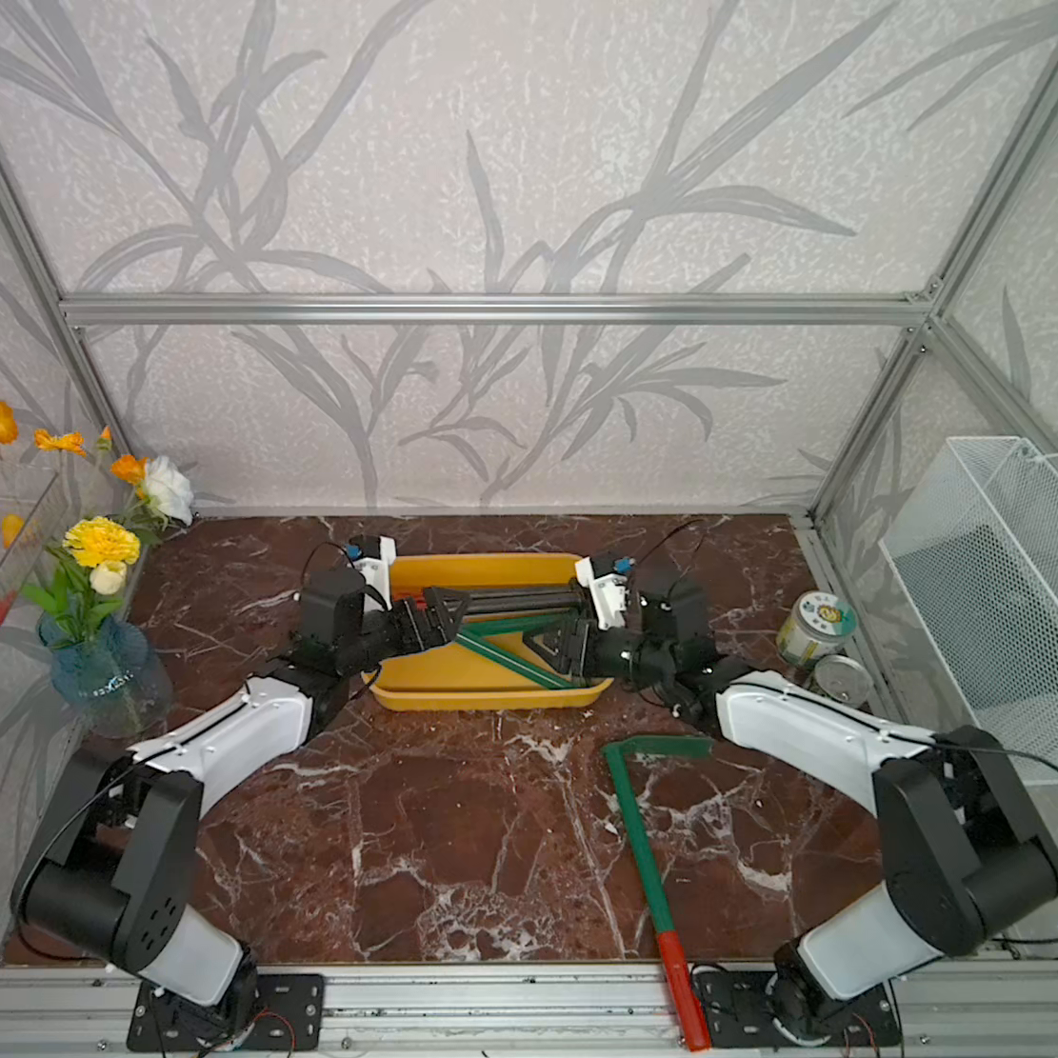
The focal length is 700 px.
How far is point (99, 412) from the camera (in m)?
1.066
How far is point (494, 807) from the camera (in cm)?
90.3
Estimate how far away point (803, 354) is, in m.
1.046
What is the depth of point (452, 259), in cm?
93.2
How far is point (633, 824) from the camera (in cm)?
86.5
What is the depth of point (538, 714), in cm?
98.9
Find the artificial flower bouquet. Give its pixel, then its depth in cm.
(104, 539), 77.2 cm
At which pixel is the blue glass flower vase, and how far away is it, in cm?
(108, 677), 88.1 cm
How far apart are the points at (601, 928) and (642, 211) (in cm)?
87.3
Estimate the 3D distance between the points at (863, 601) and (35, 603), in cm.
123.0
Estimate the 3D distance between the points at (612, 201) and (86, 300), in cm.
71.1
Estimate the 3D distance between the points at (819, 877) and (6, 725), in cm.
102.4
